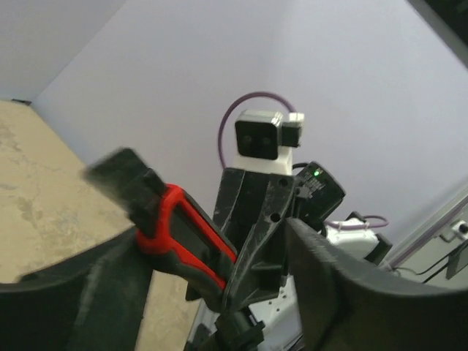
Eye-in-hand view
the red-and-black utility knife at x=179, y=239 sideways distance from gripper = 1.7 cm left.
